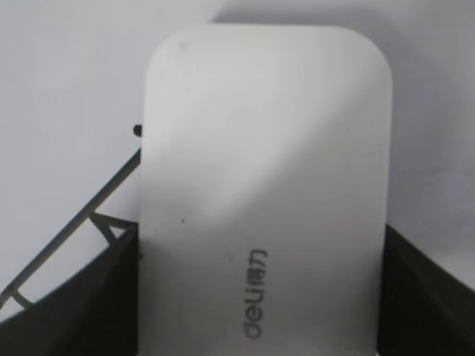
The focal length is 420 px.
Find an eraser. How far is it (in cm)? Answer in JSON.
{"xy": [263, 203], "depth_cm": 10.0}
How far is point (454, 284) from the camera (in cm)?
8.5
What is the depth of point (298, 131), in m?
0.10
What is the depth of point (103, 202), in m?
0.16
